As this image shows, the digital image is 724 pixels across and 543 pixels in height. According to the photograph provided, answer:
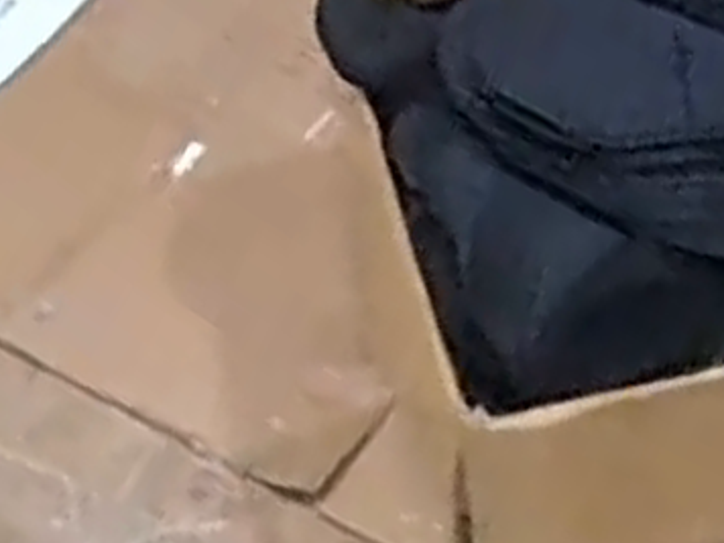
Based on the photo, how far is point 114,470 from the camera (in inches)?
32.43

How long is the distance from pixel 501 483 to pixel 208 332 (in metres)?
0.251

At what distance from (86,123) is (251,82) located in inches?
4.00

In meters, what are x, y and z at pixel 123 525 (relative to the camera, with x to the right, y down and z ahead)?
(-0.116, 0.124, 0.802)

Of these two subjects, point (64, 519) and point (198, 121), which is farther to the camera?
point (198, 121)

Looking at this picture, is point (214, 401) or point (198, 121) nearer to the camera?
point (214, 401)

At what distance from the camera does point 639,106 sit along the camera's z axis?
2.185 feet

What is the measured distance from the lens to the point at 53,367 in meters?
0.869

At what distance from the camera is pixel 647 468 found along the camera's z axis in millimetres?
669

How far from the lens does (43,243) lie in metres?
0.908

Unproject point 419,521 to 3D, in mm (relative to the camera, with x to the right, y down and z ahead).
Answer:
(29, 122, 787)

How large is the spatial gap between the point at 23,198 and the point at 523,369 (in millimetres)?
408

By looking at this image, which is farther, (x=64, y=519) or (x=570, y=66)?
(x=64, y=519)

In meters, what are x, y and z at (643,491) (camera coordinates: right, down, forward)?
(0.121, 0.094, 0.685)

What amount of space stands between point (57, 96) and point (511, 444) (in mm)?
473

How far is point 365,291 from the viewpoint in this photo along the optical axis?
2.843ft

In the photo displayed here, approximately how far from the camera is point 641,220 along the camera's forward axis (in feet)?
2.118

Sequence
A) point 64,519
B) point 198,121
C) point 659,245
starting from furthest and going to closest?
point 198,121 → point 64,519 → point 659,245

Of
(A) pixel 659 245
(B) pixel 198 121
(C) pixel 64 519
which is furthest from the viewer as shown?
(B) pixel 198 121

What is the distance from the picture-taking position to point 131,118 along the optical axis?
98.3cm

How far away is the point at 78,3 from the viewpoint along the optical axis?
40.93 inches

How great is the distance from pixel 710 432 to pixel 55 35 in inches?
21.76

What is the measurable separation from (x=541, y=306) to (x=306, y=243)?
266 millimetres
